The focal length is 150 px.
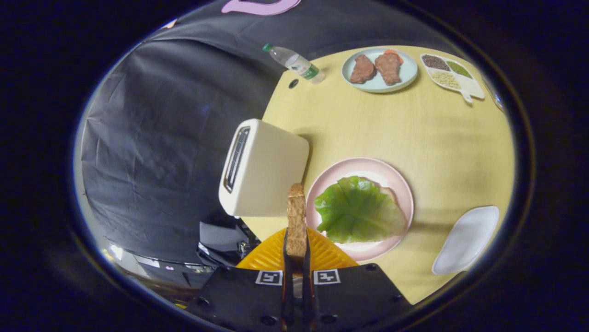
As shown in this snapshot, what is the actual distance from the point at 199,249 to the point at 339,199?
3.563 feet

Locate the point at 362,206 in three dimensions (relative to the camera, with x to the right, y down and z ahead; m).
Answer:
(0.109, 0.067, 0.234)

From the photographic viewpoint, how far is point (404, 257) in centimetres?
16.9

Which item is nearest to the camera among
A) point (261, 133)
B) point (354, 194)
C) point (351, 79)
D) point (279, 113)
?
point (354, 194)

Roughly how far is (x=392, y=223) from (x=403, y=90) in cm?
31.4

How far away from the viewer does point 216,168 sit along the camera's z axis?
0.784 metres

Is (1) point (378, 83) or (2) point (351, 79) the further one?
(2) point (351, 79)

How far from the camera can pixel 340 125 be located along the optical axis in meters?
0.327

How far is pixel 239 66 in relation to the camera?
0.577 meters

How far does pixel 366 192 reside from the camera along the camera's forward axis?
0.769 ft

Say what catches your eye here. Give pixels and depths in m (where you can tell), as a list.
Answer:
- yellow table (437, 133)
- water bottle (294, 62)
- pink plate (395, 177): 0.207 m
- cream toaster (264, 170): 0.293 m
- green leaf (358, 209): 0.239 m
- white empty tray (467, 240)

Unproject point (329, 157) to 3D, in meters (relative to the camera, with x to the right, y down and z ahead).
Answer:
(0.071, -0.039, 0.333)

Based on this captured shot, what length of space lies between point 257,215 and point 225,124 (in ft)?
2.095

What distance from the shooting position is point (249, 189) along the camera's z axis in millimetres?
279

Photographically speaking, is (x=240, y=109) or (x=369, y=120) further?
(x=240, y=109)

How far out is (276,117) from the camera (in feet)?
1.753

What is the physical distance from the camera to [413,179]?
20.0 cm

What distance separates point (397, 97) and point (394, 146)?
5.24 inches
